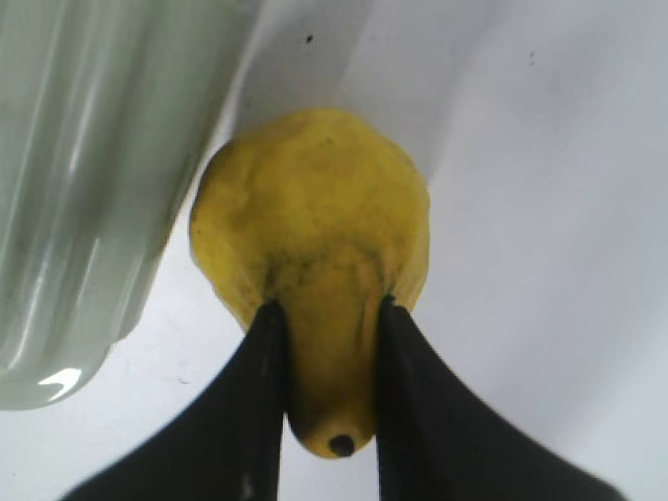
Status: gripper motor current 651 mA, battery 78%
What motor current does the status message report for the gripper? 651 mA
What's the 3D distance the surface at (x=440, y=151) to the surface at (x=447, y=264) in m? approximately 0.045 m
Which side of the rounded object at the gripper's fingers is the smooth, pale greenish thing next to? Its left side
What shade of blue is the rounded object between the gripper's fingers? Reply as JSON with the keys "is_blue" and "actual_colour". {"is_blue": false, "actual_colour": "yellow"}
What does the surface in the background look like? It is a plain, pale whitish surface with a few small dark specks.
Let me know the depth of the spot located at (x=82, y=189). I need it in m. approximately 0.165 m
